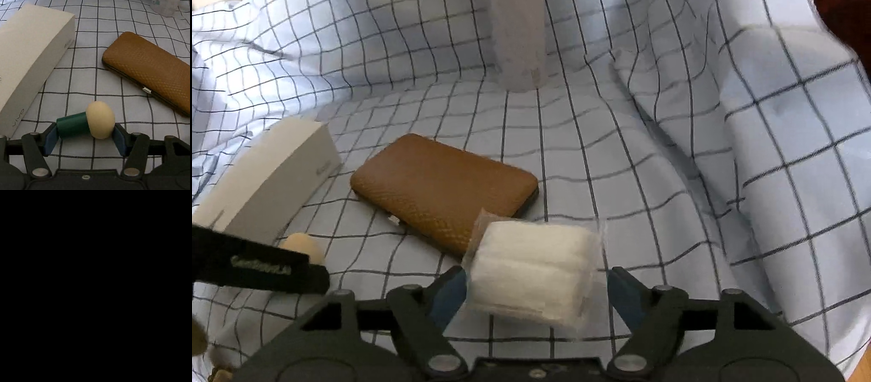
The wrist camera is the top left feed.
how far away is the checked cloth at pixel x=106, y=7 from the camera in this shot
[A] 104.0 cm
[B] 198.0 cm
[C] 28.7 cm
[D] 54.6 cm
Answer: C
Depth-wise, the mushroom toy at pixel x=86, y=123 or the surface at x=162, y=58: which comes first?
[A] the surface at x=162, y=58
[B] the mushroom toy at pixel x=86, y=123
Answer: B
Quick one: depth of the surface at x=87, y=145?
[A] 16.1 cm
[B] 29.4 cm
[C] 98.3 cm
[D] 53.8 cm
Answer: A
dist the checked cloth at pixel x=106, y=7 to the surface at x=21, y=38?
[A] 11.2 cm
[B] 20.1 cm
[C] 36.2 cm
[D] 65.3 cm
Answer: B
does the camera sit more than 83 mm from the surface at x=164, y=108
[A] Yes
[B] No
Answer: A
